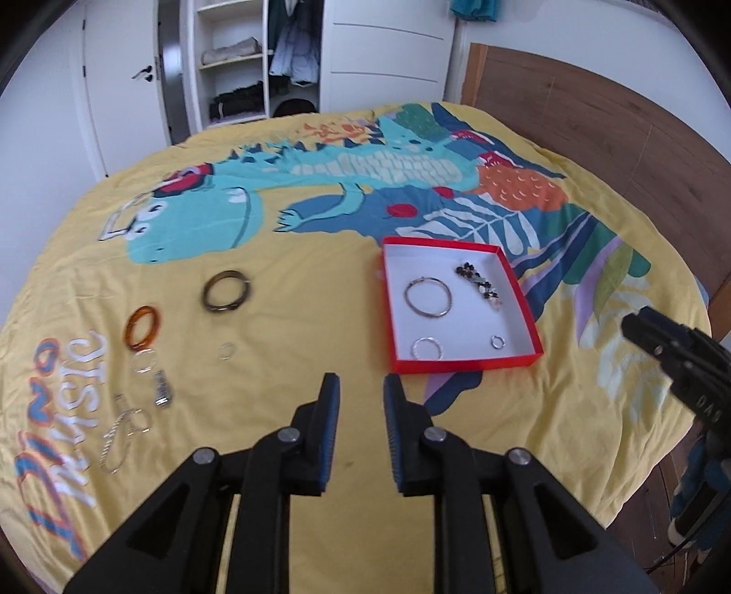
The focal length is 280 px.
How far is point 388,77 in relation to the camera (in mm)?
1149

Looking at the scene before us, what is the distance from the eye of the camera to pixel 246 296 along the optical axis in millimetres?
379

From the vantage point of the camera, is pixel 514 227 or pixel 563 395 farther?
pixel 514 227

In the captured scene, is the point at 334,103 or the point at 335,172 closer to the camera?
the point at 335,172

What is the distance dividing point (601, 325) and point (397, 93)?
1535 millimetres

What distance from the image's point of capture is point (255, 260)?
423 mm

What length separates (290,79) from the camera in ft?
3.608

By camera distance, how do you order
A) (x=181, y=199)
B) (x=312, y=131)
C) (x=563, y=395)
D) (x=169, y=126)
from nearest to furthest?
1. (x=563, y=395)
2. (x=181, y=199)
3. (x=312, y=131)
4. (x=169, y=126)

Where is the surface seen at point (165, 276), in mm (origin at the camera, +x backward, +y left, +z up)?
(-391, 333, 54)

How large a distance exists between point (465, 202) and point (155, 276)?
2.114ft

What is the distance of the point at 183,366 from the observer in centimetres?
30.7

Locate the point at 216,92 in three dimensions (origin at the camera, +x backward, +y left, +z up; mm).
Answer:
(-1186, 905, 1342)

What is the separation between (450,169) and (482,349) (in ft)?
1.814

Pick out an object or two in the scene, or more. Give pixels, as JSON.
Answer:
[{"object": "white door", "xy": [124, 82]}, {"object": "open wardrobe", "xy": [256, 60]}, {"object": "dark bangle", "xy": [227, 291]}, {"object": "large silver bangle", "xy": [428, 297]}, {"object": "amber bangle", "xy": [144, 329]}, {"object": "chain bracelet", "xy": [121, 430]}]

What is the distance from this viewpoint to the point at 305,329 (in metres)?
0.354

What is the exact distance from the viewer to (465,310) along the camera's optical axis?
0.391 metres

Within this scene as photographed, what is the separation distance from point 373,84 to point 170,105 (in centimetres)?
125.9

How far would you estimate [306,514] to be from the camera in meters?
0.217
